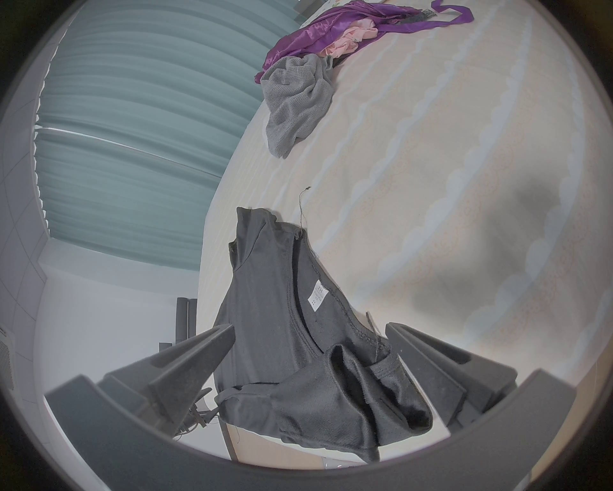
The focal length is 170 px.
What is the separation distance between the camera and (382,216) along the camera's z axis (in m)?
0.144

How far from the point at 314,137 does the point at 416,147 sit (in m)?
0.187

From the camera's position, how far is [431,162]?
0.368 feet

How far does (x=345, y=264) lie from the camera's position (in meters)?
0.165

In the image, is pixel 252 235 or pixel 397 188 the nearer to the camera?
pixel 397 188

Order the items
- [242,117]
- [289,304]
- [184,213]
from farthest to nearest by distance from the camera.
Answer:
[184,213] > [242,117] > [289,304]

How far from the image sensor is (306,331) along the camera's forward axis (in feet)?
0.589

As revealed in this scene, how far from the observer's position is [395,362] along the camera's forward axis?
98mm

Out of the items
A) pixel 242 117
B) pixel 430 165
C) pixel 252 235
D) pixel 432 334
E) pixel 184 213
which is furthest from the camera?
pixel 184 213

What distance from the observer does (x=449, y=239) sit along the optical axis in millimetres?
97

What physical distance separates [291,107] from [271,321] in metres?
0.354

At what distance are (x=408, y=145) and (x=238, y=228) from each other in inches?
15.17

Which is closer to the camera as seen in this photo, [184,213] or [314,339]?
[314,339]

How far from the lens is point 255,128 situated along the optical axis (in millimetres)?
708

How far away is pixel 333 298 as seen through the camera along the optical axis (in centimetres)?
16.3

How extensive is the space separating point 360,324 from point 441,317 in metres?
0.064

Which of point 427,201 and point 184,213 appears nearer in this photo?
point 427,201

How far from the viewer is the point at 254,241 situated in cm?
33.6

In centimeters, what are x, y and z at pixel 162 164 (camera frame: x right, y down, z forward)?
(-125.2, -70.3, 105.9)

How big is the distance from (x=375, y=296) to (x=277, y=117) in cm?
33.8

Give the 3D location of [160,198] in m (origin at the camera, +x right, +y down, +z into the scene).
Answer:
(-1.438, -0.469, 1.263)

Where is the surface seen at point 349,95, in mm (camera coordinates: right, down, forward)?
(72, -248, 209)

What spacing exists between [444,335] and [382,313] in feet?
0.171
